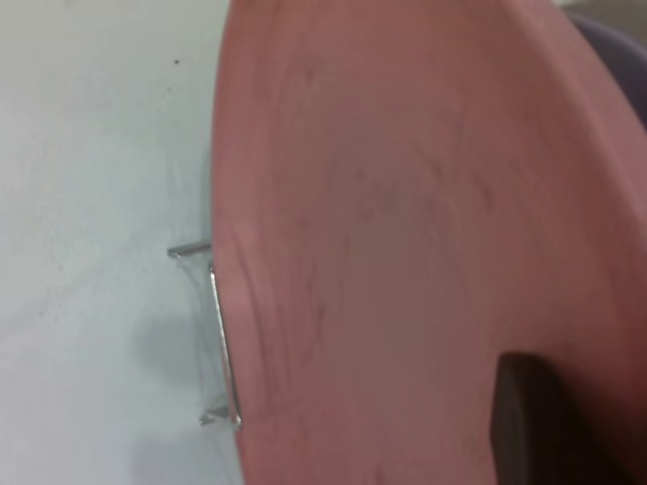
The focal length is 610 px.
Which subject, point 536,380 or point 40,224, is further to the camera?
point 40,224

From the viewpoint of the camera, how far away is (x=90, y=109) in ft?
1.033

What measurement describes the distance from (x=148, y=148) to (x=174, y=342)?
10.1 centimetres

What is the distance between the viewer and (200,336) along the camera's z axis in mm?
318

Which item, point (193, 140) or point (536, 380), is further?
point (193, 140)

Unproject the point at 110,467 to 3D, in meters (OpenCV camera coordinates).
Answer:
(-0.100, 0.106, 0.299)

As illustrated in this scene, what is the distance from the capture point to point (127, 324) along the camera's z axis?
30.8 centimetres

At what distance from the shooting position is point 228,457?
0.315m

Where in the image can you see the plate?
[404, 223]

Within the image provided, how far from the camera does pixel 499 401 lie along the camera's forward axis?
0.119 metres

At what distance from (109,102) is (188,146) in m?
0.044

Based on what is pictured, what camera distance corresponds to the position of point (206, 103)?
1.090ft

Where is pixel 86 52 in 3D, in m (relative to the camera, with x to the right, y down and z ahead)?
(-0.118, -0.100, 0.317)

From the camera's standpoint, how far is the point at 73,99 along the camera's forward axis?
0.313 meters

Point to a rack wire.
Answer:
(221, 333)

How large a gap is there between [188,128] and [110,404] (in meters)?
0.146

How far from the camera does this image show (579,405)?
4.31 inches

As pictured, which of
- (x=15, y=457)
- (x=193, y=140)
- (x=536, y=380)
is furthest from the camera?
(x=193, y=140)

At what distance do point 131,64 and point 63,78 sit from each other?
3.5cm
